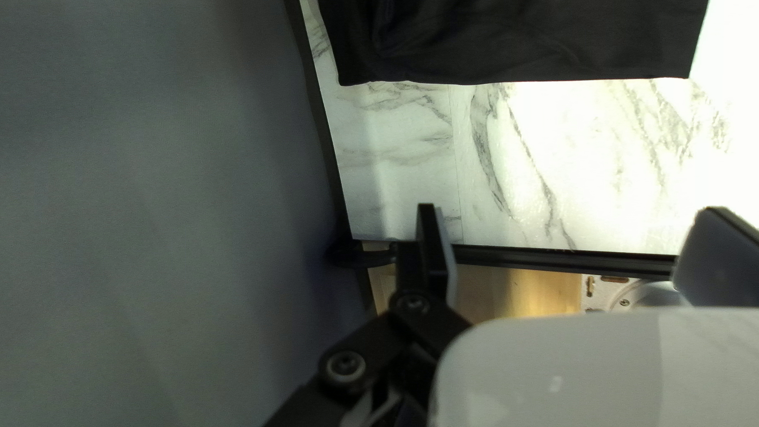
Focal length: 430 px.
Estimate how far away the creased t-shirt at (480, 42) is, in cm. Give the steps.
True span ≈ 34.0 cm
Edge pixels: (331, 42), (696, 42)
Span in the image = 696 − 331 = 365 px
Distance = focal length × true span / span in the image = 430 × 34.0 / 365 = 40.1 cm
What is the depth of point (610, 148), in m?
0.42
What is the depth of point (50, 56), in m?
0.28
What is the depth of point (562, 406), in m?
0.06
